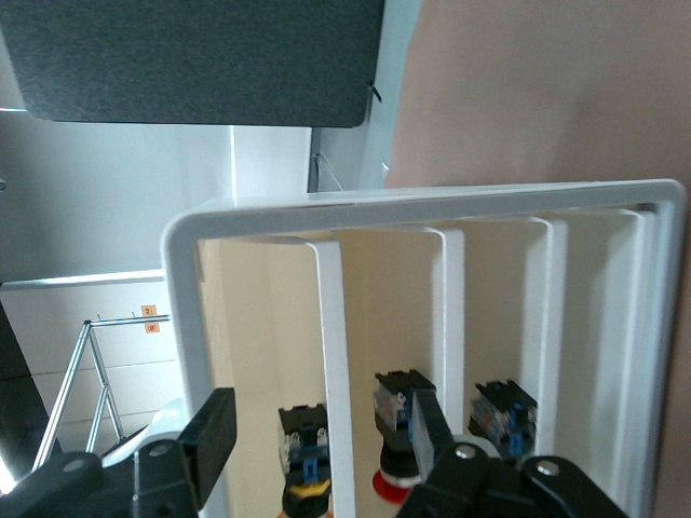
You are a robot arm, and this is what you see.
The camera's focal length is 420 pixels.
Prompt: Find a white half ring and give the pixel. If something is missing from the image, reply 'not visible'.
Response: not visible

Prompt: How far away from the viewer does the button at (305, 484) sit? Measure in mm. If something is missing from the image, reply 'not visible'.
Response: 244

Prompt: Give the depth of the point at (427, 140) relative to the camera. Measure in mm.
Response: 561

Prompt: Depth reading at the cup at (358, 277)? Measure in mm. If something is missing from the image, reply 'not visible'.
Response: not visible

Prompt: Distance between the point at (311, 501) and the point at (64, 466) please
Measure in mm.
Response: 175

